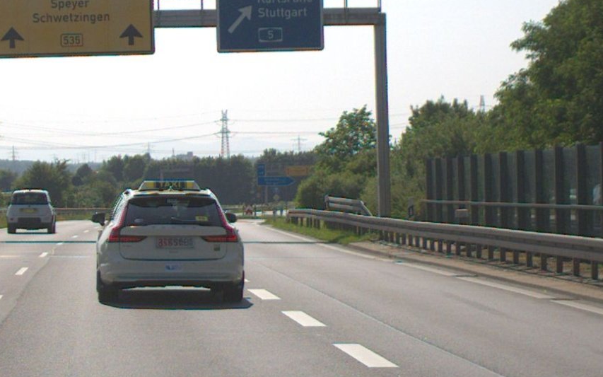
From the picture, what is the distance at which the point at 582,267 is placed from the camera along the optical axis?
3841 cm

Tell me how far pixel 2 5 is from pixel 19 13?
646 mm

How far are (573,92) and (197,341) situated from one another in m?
55.6

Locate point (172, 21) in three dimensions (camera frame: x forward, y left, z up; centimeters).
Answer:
(7639, 406, 522)

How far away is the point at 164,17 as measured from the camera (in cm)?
7631

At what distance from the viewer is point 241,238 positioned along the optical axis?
1159 inches

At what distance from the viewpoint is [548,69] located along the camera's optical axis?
262 feet

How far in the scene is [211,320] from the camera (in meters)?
27.2

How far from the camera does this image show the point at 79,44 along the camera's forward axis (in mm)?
76223

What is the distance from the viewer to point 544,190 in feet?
157

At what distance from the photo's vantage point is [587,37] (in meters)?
79.1

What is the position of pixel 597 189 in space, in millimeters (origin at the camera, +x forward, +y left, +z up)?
(41702, -5036, -12)

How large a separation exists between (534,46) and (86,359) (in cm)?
5916

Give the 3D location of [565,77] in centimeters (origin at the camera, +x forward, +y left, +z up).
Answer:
(7854, -845, 355)

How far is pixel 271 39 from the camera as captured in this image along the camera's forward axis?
76.5 meters
